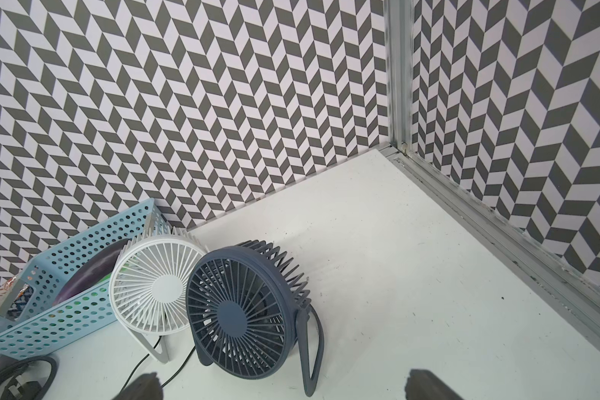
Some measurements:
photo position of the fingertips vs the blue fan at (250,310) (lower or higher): lower
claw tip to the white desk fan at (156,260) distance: 26.7 cm
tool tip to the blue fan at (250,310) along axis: 12.3 cm
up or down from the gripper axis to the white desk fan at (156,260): down
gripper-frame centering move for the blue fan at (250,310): left: 1.9 cm, down: 8.0 cm
